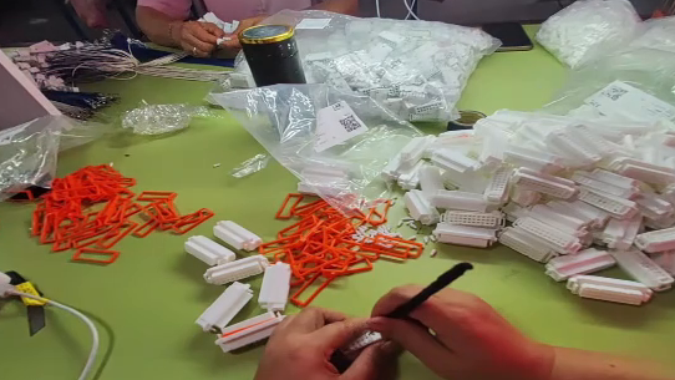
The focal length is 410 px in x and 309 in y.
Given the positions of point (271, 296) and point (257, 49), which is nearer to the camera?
point (271, 296)

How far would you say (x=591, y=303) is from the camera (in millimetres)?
316

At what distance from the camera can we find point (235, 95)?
0.432 metres

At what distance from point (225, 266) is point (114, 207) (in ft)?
0.682

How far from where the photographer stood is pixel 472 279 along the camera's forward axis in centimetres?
35.1

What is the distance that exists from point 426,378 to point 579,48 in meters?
0.680

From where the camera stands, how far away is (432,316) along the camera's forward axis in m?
0.244

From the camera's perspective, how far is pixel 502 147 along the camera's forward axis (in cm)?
40.1

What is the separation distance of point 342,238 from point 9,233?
393 mm

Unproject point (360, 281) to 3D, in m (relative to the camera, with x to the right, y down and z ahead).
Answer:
(0.021, 0.111, 0.363)

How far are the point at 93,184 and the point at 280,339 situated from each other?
0.389 meters

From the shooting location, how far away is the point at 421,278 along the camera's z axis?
1.182 feet

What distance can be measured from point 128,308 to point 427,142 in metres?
0.382

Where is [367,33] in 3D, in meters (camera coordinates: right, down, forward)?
(0.050, -0.332, 0.683)

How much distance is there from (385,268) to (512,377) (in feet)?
0.525

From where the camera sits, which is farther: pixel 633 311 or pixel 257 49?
pixel 257 49

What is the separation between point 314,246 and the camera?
393 mm

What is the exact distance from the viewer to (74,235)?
1.512ft

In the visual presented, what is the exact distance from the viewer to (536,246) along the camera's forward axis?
35.2 cm

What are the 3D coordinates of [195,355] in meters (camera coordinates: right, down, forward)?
(-0.116, 0.179, 0.322)
